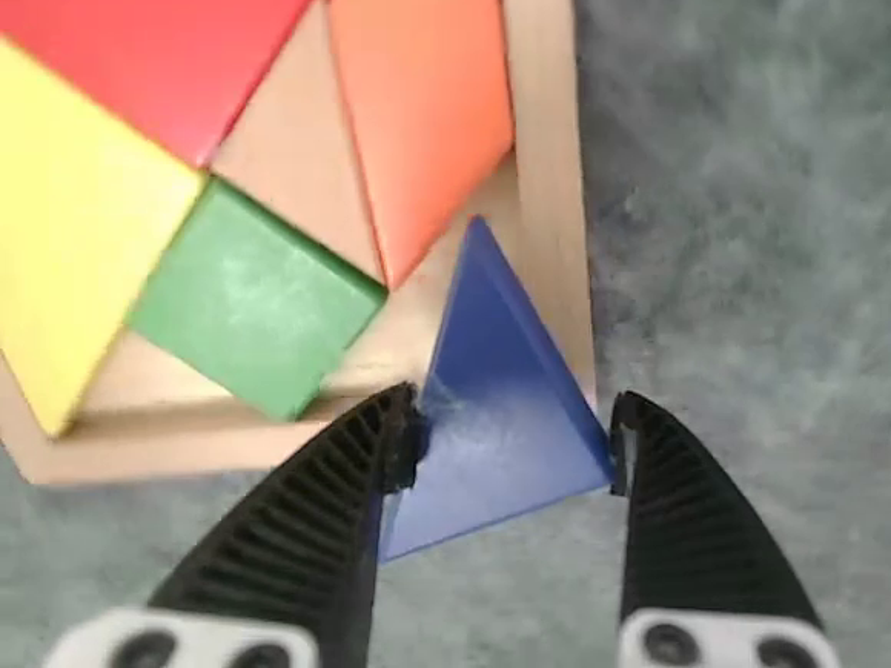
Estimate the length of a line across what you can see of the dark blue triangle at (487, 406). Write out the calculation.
True size ~ 3.3 cm
Endpoints: (422, 388), (607, 441)
Size in the image = sqrt((607 - 422)**2 + (441 - 388)**2) = 192 px
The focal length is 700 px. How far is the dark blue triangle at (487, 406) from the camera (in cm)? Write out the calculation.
Depth = focal length * true size / size in the image = 700 * 3.3 / 192 = 12.0 cm
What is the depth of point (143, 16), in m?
0.108
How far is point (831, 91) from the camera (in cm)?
12.1
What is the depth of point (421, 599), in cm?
18.3
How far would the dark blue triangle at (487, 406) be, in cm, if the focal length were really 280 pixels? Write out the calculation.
Depth = focal length * true size / size in the image = 280 * 3.3 / 192 = 4.8 cm
